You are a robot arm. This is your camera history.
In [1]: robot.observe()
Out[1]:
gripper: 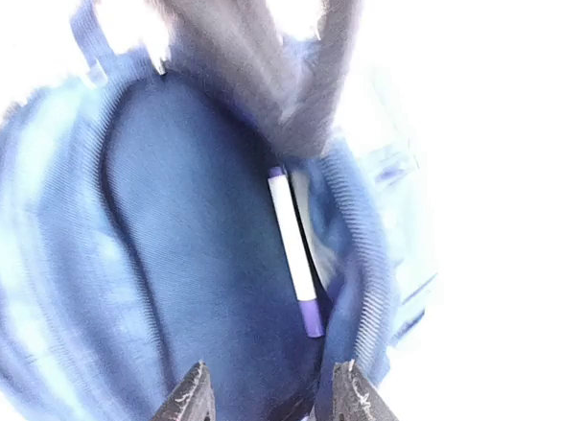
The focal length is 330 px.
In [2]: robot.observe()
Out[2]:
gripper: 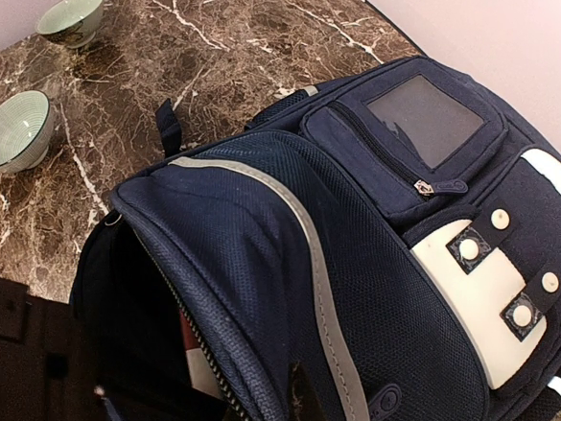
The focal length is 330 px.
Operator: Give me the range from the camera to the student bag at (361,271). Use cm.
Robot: about 19.2 cm
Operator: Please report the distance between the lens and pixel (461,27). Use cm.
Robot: about 38.3 cm
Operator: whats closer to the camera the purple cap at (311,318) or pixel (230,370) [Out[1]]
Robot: pixel (230,370)
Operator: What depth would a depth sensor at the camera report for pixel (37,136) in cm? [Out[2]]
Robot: about 27.6 cm
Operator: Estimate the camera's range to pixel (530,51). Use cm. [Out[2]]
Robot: about 30.1 cm
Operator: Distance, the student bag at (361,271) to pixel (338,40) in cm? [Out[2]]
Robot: about 37.9 cm
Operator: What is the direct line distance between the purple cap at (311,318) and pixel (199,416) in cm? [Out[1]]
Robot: about 15.3 cm
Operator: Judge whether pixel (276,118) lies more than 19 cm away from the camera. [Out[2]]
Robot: yes
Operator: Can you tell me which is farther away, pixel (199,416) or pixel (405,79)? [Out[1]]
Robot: pixel (405,79)
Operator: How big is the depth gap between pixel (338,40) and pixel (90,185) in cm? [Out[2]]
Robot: about 11.9 cm
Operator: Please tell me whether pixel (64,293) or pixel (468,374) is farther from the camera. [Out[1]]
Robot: pixel (468,374)
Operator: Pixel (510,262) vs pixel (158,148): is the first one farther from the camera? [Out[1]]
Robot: yes
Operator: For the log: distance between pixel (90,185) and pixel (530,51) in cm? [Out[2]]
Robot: about 55.4 cm
